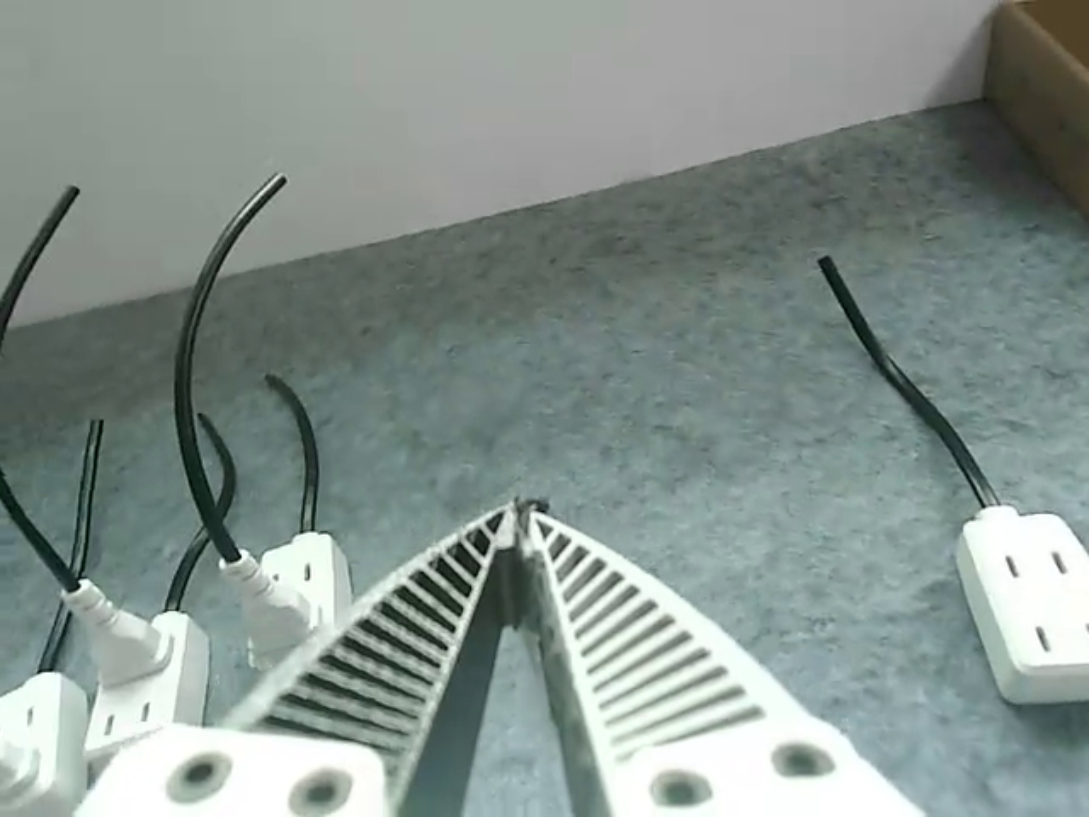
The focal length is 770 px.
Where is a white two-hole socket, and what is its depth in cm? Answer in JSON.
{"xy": [1023, 565], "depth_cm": 21.3}
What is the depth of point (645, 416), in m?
0.313
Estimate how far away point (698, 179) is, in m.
0.434
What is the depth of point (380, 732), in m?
0.079
